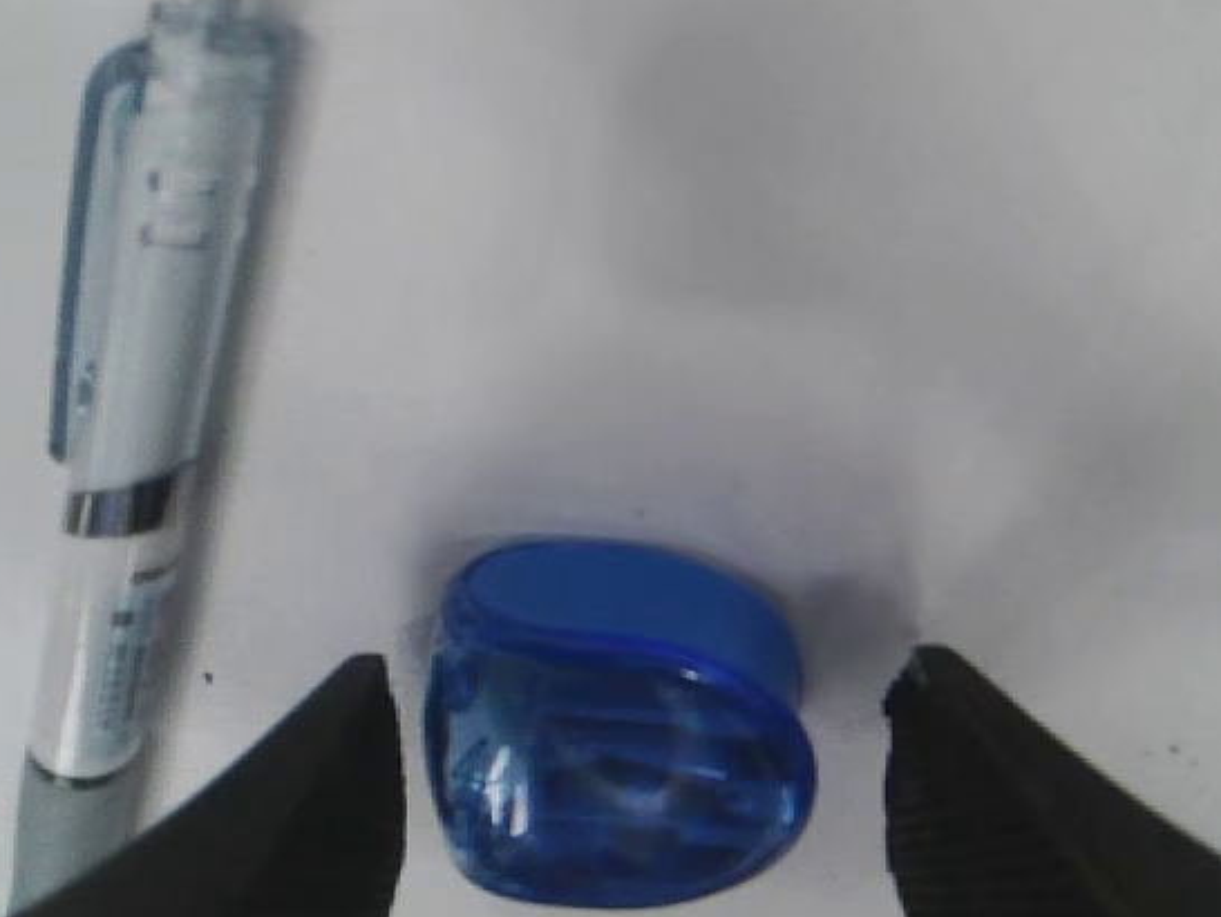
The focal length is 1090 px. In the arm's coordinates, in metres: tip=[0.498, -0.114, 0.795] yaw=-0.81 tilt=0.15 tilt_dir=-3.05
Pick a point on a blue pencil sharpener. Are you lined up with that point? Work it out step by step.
Blue pencil sharpener: at (611, 730)
Going straight down, the gripper lands at: (638, 681)
Offset right in the image ~ -0.002 m
Offset up in the image ~ 0.004 m
Image right, in the arm's axes = (cos(yaw), sin(yaw)) = (cos(-0.81), sin(-0.81)) = (0.689, -0.724)
Image up, in the arm's axes = (-sin(yaw), cos(yaw)) = (0.724, 0.689)
Move = offset right * image right + offset up * image up = -0.002 * (0.689, -0.724) + 0.004 * (0.724, 0.689) = (0.002, 0.004) m
Goal = tip + move = (0.498, -0.114) + (0.002, 0.004) = (0.500, -0.110) m
Distance to move = sqrt(0.002**2 + 0.004**2) = 0.004 m
Lined up (within 0.02 m)? 0.004 < 0.02, so yes
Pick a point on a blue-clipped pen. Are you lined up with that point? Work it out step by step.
Blue-clipped pen: at (142, 473)
Going straight down, the gripper lands at: (638, 681)
Offset right in the image ~ -0.048 m
Offset up in the image ~ 0.026 m
Image right, in the arm's axes = (cos(yaw), sin(yaw)) = (cos(-0.81), sin(-0.81)) = (0.689, -0.724)
Image up, in the arm's axes = (-sin(yaw), cos(yaw)) = (0.724, 0.689)
Move = offset right * image right + offset up * image up = -0.048 * (0.689, -0.724) + 0.026 * (0.724, 0.689) = (-0.014, 0.053) m
Goal = tip + move = (0.498, -0.114) + (-0.014, 0.053) = (0.484, -0.061) m
Distance to move = sqrt((-0.014)**2 + 0.053**2) = 0.055 m
Lined up (within 0.02 m)? 0.055 >= 0.02, so no
